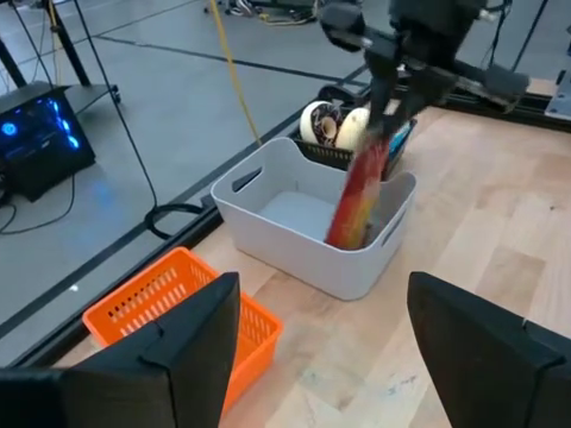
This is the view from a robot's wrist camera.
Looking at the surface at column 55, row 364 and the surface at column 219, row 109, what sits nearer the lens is the surface at column 55, row 364.
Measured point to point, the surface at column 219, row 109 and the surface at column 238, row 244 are 2563 millimetres apart.
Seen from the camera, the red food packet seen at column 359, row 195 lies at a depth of 356 millimetres.
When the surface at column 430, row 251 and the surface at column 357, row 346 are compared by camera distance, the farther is the surface at column 430, row 251.
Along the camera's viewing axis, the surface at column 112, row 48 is 4245 millimetres out.
